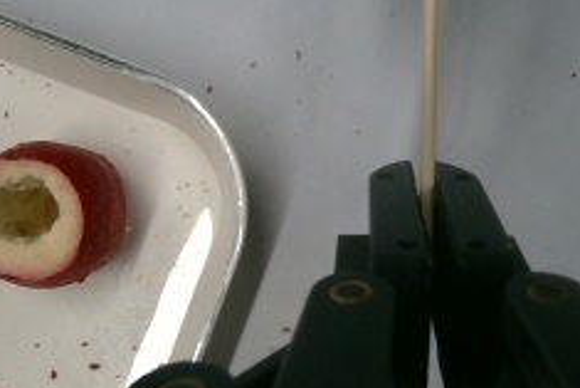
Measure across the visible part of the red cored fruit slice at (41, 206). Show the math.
Physical size ~ 3.0 cm
Opposite edges: (41, 142), (41, 287)
Apparent size = 287 - 142 = 145 px
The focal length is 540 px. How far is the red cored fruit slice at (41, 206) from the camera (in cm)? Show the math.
Depth = focal length * physical size / apparent size = 540 * 3.0 / 145 = 11.2 cm
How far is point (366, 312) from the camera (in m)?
0.07
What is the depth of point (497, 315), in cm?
7.3
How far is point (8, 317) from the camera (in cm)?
12.5
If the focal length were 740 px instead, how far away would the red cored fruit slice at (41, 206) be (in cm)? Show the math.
Depth = focal length * physical size / apparent size = 740 * 3.0 / 145 = 15.3 cm
